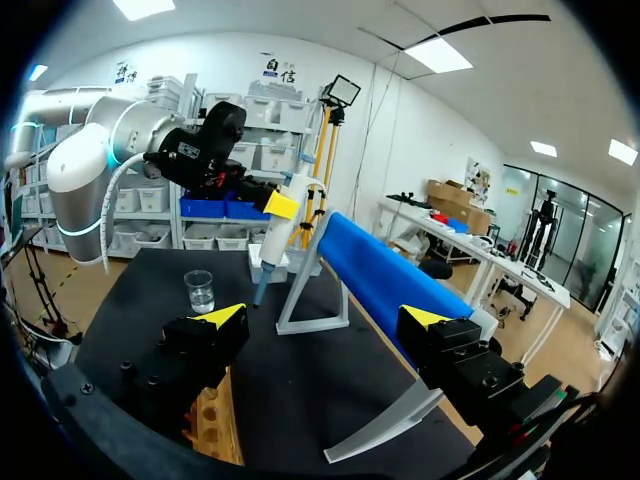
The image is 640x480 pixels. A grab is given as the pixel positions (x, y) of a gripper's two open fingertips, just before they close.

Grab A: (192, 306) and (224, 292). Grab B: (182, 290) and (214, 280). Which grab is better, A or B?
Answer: B

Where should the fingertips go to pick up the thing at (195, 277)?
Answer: [[182, 290], [217, 286]]

